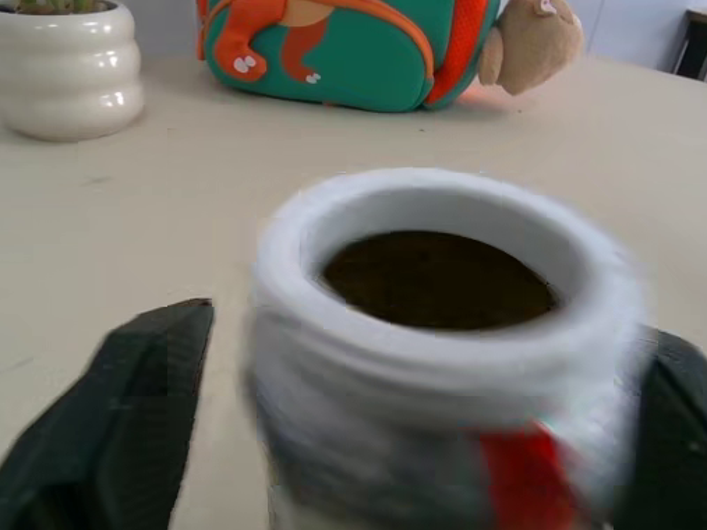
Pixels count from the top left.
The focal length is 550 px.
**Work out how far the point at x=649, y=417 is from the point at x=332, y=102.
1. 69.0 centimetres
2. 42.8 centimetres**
2. 42.8 centimetres

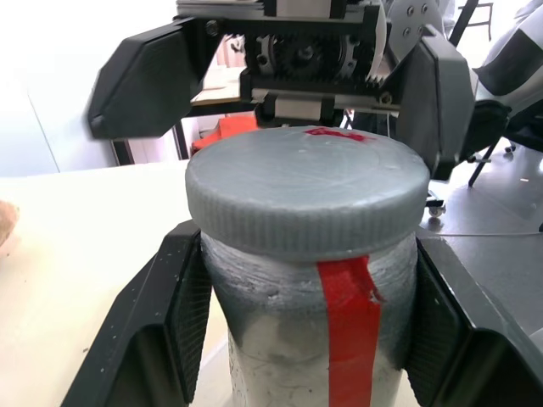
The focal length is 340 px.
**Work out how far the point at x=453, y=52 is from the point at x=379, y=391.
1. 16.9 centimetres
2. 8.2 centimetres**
2. 8.2 centimetres

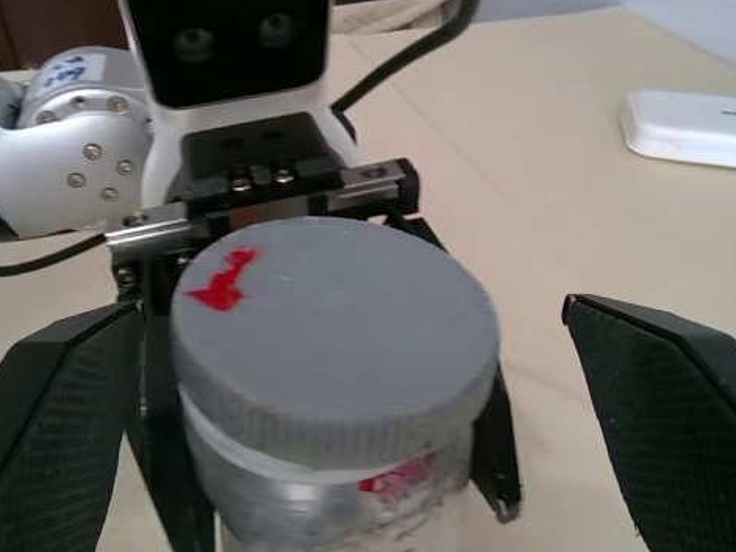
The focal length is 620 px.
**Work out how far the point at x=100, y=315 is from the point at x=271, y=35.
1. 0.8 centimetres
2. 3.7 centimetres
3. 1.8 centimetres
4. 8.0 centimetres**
4. 8.0 centimetres

